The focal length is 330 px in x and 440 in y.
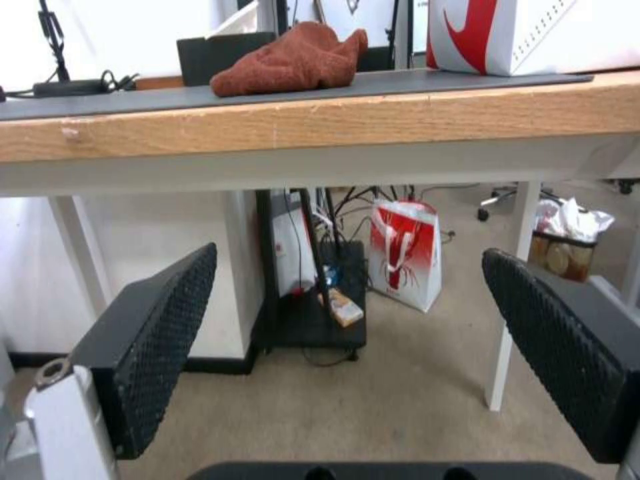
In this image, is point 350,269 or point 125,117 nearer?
point 125,117

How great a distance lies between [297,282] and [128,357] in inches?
49.10

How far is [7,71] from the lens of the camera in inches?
36.90

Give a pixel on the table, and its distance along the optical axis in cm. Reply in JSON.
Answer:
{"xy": [333, 121], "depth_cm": 22.0}

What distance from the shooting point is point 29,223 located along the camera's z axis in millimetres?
1075

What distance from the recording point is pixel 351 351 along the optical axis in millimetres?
1229

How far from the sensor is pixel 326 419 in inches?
40.36

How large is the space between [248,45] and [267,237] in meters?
0.53

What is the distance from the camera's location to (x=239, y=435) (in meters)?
1.00

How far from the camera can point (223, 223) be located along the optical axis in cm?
99.1

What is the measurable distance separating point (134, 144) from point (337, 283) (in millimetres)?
1221

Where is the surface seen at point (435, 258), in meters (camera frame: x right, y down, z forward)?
(0.468, 0.053, 1.328)

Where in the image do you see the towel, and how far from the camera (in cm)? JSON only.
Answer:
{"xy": [293, 57], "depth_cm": 28.7}

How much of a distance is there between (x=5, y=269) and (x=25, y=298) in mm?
98

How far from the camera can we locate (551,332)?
8.8 cm

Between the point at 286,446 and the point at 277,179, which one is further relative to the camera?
the point at 286,446

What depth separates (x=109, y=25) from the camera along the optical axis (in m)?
0.88

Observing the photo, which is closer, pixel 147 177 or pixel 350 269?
pixel 147 177

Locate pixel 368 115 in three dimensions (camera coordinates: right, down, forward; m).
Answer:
(0.032, -0.063, 0.216)
